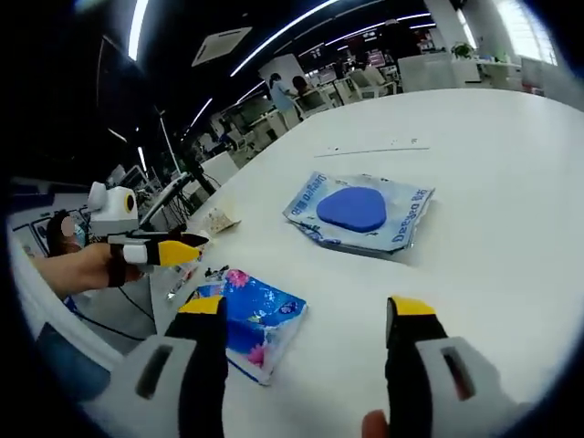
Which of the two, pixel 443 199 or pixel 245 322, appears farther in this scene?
pixel 443 199

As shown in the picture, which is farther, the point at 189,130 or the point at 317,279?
the point at 189,130

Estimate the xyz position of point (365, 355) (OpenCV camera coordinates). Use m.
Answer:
(0.053, 0.119, 0.121)

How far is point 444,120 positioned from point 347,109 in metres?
0.586

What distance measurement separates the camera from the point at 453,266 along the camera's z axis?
0.135m

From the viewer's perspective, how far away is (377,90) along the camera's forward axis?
2.043 m

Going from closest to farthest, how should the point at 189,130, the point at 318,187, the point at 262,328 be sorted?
the point at 262,328
the point at 318,187
the point at 189,130

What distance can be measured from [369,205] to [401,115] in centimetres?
42.0

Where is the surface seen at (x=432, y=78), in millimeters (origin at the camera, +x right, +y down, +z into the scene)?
(915, -947, 861)

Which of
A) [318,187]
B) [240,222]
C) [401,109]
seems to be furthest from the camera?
[401,109]

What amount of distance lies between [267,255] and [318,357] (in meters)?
0.173

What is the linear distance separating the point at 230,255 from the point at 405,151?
38.7 centimetres

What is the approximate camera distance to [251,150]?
15.104 ft

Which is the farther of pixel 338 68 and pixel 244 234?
pixel 338 68

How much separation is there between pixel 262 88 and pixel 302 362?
19.095ft

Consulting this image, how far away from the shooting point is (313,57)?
2643 millimetres

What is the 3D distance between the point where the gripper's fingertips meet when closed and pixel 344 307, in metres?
0.062

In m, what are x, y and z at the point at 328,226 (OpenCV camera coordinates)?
(0.036, 0.018, 0.254)

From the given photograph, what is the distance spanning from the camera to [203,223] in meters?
0.402

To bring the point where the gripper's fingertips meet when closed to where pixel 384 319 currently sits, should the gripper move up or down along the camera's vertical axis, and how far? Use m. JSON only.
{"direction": "down", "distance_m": 0.039}

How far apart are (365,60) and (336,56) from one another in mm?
926

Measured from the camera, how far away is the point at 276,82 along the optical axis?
299.2 cm

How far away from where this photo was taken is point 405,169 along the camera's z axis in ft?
0.917

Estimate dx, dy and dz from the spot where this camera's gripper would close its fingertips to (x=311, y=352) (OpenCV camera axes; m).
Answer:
(-0.002, 0.074, 0.016)

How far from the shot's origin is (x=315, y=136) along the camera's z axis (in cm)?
65.4

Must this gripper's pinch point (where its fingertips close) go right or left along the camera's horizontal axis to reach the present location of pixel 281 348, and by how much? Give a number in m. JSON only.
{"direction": "left", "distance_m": 0.031}

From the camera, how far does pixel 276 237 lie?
0.306 metres
